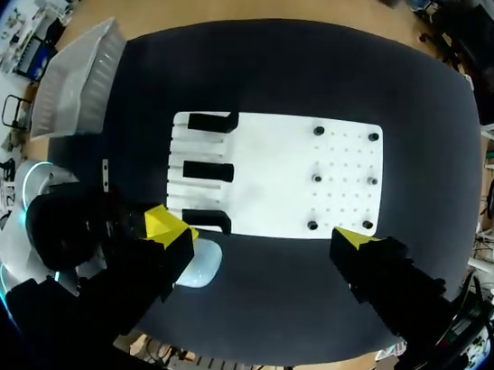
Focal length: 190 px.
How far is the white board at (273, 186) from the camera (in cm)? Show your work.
Physical size ≈ 15.8 cm
Edges: (270, 237), (279, 115)
Size in pixels = √((279 - 270)² + (237 - 115)²) = 122 px
Depth = focal length × physical size / size in pixels = 190 × 15.8 / 122 = 24.6 cm
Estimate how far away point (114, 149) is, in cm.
24.8
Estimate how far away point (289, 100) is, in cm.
24.8
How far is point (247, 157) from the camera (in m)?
0.24
